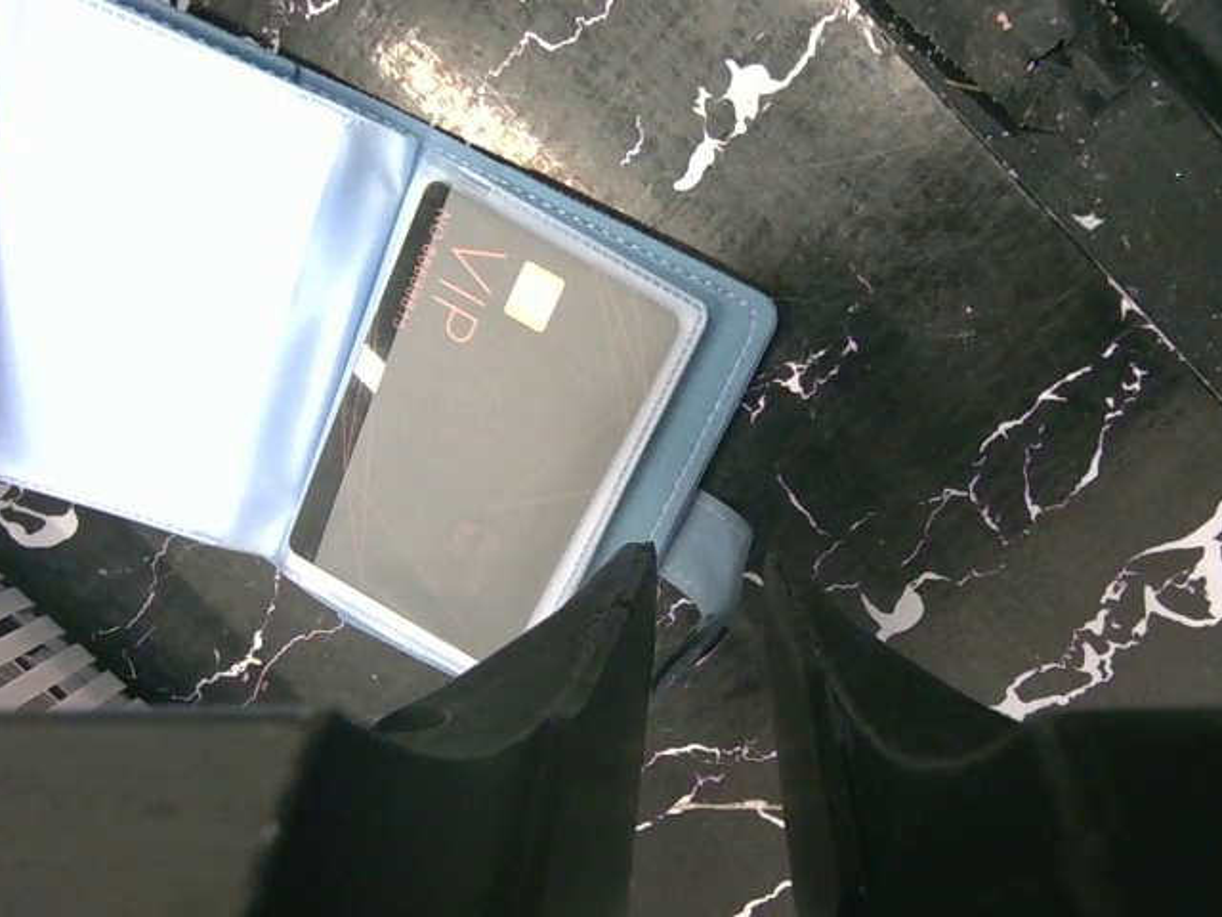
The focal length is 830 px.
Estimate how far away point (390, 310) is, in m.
0.161
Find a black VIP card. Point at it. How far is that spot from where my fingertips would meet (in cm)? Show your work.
Where the fingertips would meet: at (705, 564), depth ≈ 14.9 cm
Black VIP card: at (516, 352), depth ≈ 15.9 cm
Forward = object depth - fingertip depth = 15.9 - 14.9 = 1.0 cm
Right of the fingertips ≈ -3.6 cm
Down from the fingertips ≈ -4.0 cm
Distance = √(forward² + right² + down²) = √(1.0² + (-3.6)² + (-4.0)²) = 5.5 cm
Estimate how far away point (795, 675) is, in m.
0.096
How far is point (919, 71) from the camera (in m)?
0.146
